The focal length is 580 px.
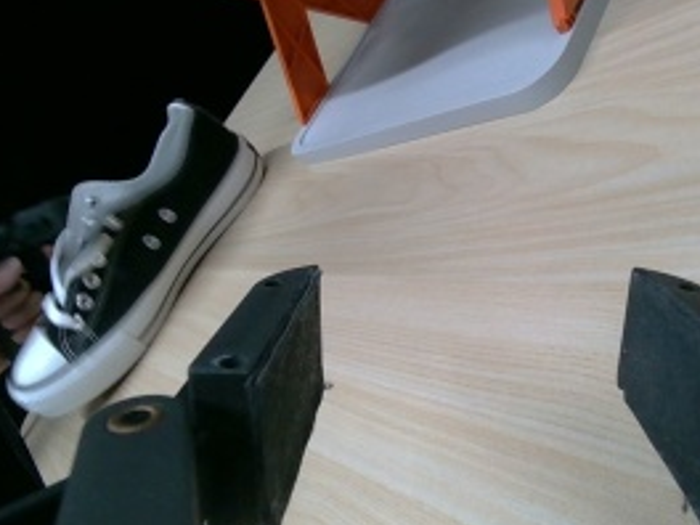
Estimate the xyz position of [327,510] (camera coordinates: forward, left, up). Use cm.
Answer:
(20.6, 0.8, -8.8)

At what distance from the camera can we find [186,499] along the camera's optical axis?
56mm

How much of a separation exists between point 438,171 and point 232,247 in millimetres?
206

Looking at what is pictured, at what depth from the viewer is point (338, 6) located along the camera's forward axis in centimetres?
44.6

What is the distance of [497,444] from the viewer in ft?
0.55

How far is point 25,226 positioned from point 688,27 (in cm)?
45.9

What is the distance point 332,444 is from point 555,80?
17.7cm

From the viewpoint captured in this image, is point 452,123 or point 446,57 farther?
point 446,57

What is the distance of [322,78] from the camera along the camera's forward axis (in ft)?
1.44

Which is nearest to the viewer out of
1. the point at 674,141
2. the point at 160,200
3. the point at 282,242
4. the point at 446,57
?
the point at 674,141

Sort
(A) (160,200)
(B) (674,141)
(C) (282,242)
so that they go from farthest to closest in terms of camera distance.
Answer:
1. (A) (160,200)
2. (C) (282,242)
3. (B) (674,141)

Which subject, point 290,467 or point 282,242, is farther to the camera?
point 282,242

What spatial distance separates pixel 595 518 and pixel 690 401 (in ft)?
0.24

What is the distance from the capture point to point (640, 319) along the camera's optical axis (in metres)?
0.09

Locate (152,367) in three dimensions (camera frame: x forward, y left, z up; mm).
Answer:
(421, 137, -74)

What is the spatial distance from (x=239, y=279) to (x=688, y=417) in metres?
0.34

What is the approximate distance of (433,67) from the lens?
1.078ft

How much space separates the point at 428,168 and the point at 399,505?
6.55 inches

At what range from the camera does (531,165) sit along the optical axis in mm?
229

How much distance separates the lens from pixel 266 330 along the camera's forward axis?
8.1cm

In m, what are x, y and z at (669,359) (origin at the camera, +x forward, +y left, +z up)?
(0.082, -0.048, -0.015)

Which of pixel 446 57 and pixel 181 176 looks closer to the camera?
pixel 446 57

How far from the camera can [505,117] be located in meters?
0.26
